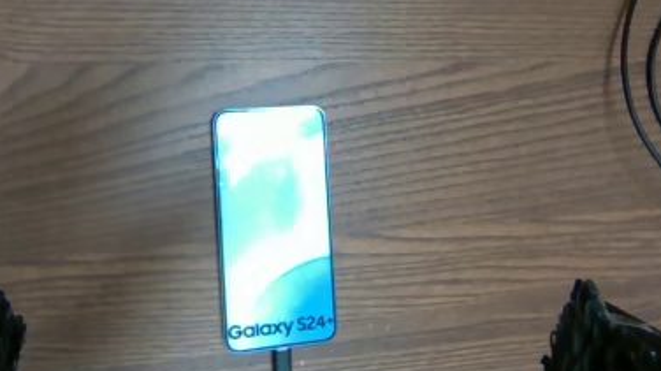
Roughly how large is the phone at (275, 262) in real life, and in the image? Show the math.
Real span ≈ 15.8 cm
Endpoints: (268, 107), (280, 347)
Span in pixels = √((280 − 268)² + (347 − 107)²) = 240 px
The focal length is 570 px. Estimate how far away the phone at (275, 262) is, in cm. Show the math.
Distance = focal length × real span / span in pixels = 570 × 15.8 / 240 = 37.5 cm
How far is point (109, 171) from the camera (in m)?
0.36
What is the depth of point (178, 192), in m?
0.37
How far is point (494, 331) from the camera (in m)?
0.42
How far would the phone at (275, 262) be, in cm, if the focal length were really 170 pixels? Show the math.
Distance = focal length × real span / span in pixels = 170 × 15.8 / 240 = 11.2 cm
